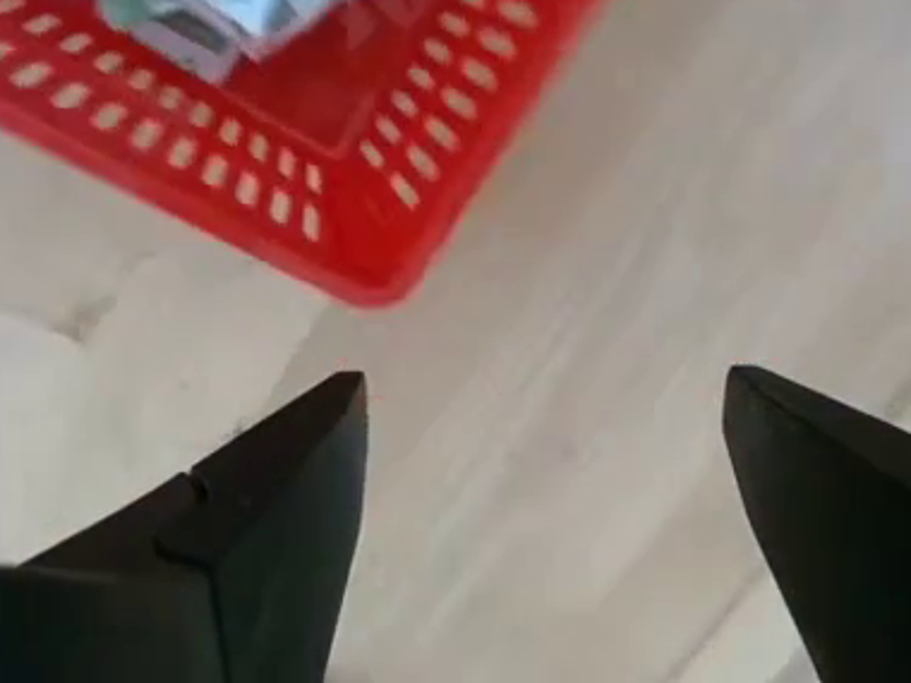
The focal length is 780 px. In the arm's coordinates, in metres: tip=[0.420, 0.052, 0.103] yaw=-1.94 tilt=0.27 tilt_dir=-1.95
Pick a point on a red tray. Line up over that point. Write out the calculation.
Red tray: pixel (413, 106)
Where the gripper would land: (405, 203)
Error right in the picture ≈ -0.001 m
Error up in the picture ≈ 0.028 m
Picture right, in the arm's axes = (cos(yaw), sin(yaw)) = (cos(-1.94), sin(-1.94)) = (-0.361, -0.933)
Picture up, in the arm's axes = (-sin(yaw), cos(yaw)) = (0.933, -0.361)
Move = error right · picture right + error up · picture up = -0.001 · (-0.361, -0.933) + 0.028 · (0.933, -0.361) = (0.026, -0.009) m
New position = tip + move = (0.420, 0.052) + (0.026, -0.009) = (0.446, 0.043) m
Length of the move = √(0.026² + (-0.009)²) = 0.028 m
Already lined up (within 0.02 m)? 0.028 ≥ 0.02, so no
